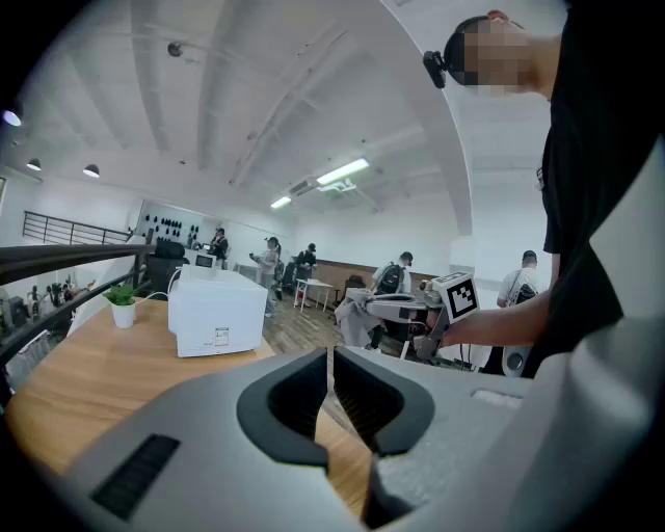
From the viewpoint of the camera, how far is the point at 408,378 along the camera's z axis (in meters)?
0.062

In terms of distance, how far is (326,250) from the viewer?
4.611 m

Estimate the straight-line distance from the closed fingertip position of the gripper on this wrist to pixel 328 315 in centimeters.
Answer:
396.4

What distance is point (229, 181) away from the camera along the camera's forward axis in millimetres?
4373

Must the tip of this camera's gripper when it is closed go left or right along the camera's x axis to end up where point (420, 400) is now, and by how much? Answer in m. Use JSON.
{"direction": "right", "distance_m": 0.027}

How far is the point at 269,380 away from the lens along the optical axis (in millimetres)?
62

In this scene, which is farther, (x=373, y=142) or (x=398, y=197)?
(x=398, y=197)

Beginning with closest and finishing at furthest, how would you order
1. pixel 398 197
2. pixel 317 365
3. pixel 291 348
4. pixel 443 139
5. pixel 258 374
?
pixel 258 374
pixel 317 365
pixel 443 139
pixel 291 348
pixel 398 197

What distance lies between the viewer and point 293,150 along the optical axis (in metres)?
2.814

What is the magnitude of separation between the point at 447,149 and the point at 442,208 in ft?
7.567

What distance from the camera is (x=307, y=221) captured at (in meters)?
5.387

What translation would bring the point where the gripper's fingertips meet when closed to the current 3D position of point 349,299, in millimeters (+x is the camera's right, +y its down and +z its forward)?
(25, 4, 163)

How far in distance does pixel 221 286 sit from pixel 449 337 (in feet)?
2.003

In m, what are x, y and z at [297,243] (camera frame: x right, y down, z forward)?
(-1.187, -0.844, 5.493)

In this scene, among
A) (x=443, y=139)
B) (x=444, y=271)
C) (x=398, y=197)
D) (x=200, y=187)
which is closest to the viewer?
(x=443, y=139)

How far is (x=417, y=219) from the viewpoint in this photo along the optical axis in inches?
121.47

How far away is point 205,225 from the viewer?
4.473 meters

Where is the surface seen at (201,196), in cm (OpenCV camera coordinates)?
(-413.2, -224.6, 392.3)

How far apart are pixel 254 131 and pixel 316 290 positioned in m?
4.076

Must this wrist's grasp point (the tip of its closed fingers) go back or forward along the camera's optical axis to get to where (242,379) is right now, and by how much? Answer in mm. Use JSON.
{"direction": "back", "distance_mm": 50}

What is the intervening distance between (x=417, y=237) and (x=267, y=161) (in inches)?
154.05

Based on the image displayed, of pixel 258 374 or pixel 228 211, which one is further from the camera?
pixel 228 211

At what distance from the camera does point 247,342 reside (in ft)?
1.706

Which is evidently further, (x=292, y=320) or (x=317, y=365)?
(x=292, y=320)

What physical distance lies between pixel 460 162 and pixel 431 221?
2.119 m

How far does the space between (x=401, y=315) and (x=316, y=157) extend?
142.72 inches

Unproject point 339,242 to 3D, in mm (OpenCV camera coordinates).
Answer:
(229, -693, 4363)
